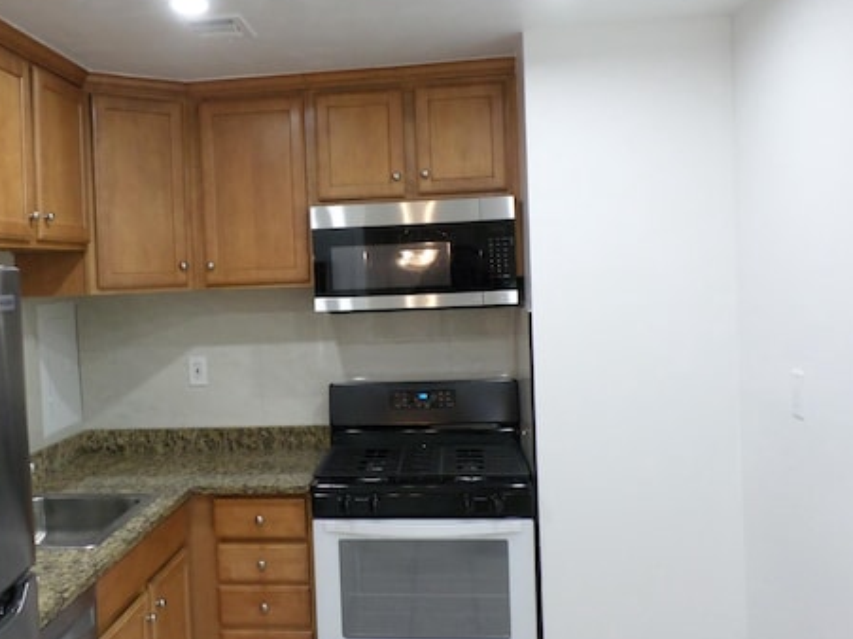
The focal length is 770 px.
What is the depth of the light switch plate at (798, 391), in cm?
203.1
